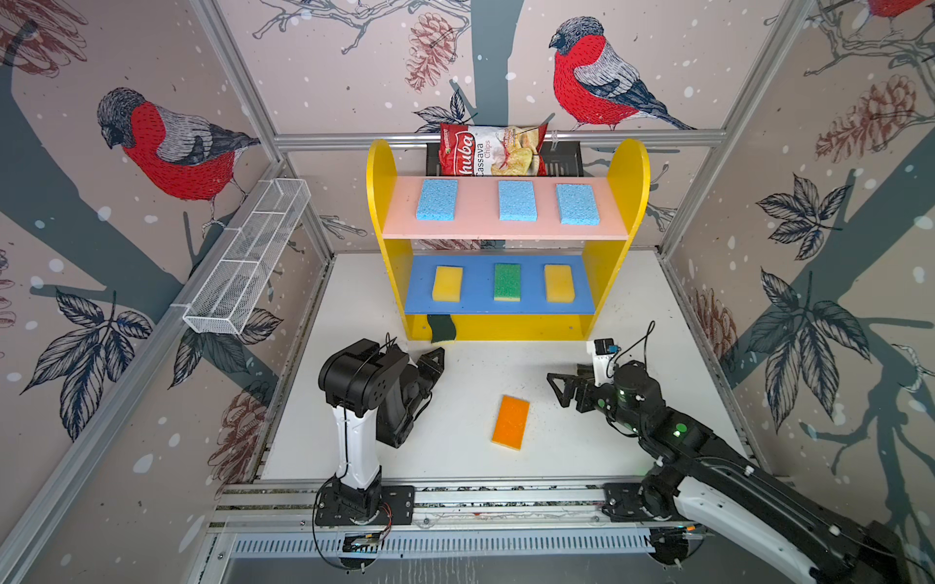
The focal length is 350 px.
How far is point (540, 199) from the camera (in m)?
0.769
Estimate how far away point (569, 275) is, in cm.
95.3
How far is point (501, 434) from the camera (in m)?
0.835
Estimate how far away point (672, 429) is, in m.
0.576
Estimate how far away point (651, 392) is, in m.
0.573
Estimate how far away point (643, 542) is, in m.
0.708
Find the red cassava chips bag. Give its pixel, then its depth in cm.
(465, 150), 88.6 cm
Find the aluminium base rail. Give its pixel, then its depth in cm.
(254, 519), 75.6 cm
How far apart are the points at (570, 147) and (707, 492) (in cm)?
80.8
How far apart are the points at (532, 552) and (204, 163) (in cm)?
104.2
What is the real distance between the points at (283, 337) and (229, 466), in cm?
33.9
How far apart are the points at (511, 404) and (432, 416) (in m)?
0.197
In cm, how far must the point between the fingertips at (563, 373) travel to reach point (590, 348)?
11.3
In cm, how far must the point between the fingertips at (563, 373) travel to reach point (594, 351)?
11.5
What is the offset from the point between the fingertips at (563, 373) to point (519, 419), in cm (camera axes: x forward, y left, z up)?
5.5, 9.3, -12.5
